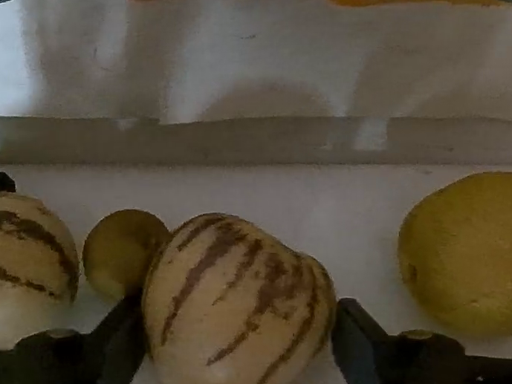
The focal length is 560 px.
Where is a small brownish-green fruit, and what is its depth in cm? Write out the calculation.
Location: (123, 243)
Edge pixels: (98, 292), (141, 210)
Apparent size = √((141 − 98)² + (292 − 210)²) = 93 px
True size ≈ 2.9 cm
Distance from the camera = focal length × true size / apparent size = 560 × 2.9 / 93 = 17.5 cm
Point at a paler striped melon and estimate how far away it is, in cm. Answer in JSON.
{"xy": [239, 310], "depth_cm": 12.3}
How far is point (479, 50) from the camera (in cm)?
16.6
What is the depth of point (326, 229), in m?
0.198
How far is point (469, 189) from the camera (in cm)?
16.0
